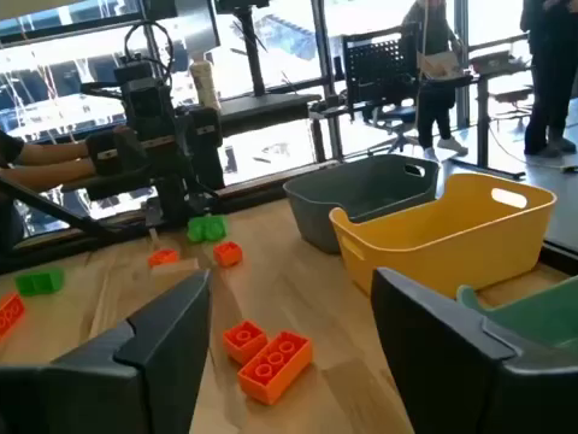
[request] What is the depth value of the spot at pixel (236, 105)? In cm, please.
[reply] Maybe 123.2 centimetres.
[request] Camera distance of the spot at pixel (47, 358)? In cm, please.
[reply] It's roughly 40.6 centimetres from the lens.
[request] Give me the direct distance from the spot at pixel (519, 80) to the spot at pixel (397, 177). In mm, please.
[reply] Roughly 3701 millimetres in a straight line.
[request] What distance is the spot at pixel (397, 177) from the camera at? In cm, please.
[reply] It's about 64.2 centimetres away.
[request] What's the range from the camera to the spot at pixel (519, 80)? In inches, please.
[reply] 142.5 inches.
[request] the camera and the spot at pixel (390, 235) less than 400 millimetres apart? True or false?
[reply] false
